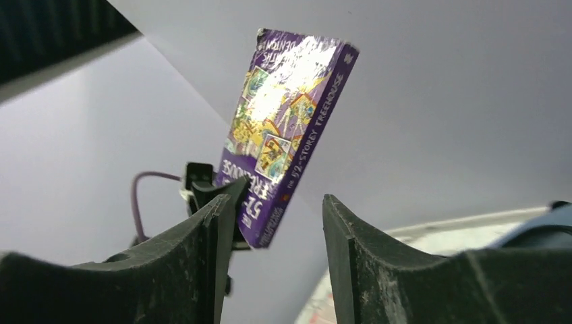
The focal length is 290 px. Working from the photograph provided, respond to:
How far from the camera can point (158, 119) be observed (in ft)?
2.892

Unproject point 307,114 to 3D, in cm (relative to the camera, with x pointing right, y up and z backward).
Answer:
(1.7, 4.2, -24.7)

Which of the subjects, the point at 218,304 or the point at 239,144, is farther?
the point at 239,144

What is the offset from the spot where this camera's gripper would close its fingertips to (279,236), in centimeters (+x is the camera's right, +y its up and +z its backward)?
(-2.1, -21.2, -78.2)

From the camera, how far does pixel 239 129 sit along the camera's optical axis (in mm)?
331

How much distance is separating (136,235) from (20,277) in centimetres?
74.9

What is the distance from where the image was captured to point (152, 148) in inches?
33.23

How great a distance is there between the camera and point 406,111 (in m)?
0.578

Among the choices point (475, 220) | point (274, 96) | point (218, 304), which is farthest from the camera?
point (475, 220)

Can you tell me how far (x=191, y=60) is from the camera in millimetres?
896

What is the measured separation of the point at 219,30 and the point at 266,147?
587 millimetres

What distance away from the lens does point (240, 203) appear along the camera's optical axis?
0.297m

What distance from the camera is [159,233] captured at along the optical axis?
77.3 centimetres

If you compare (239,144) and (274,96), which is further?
(239,144)

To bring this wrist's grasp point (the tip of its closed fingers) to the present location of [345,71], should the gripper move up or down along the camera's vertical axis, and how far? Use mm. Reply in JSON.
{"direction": "up", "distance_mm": 95}

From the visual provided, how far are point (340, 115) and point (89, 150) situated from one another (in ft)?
2.154

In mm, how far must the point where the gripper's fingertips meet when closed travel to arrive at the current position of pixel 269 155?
130

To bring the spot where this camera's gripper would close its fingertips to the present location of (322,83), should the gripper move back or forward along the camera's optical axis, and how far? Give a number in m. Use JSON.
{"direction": "forward", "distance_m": 0.093}

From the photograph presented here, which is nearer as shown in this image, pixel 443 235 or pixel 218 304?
pixel 218 304

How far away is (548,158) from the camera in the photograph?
0.479 meters

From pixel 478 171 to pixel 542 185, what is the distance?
0.321 feet

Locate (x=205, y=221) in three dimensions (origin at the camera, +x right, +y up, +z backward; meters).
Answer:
(-0.030, -0.020, -0.105)

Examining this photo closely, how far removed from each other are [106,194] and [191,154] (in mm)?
252

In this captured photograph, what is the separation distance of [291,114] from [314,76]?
0.038m

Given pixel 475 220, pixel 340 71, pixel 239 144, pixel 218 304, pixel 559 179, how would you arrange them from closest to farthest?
pixel 218 304, pixel 340 71, pixel 239 144, pixel 559 179, pixel 475 220

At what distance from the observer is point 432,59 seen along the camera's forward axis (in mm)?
490

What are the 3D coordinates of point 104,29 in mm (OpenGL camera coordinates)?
(-1632, 1197, -2570)
